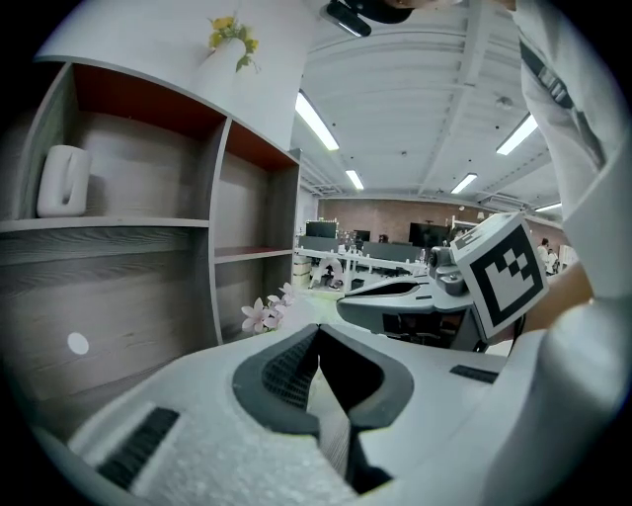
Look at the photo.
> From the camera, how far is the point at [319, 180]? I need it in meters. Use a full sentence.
The point at [319, 180] lies at roughly 4.135 m from the camera.
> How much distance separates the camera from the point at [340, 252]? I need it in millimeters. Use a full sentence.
The camera is separated from the point at [340, 252] by 2504 mm.
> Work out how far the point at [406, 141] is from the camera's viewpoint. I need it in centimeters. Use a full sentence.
Seen from the camera, the point at [406, 141] lies at a depth of 204.0 cm.
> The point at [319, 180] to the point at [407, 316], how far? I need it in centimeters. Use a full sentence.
The actual distance between the point at [319, 180] and the point at [407, 316] is close to 457.8 cm.
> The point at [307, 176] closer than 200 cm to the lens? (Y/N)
N
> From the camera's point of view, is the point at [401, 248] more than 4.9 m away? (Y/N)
N
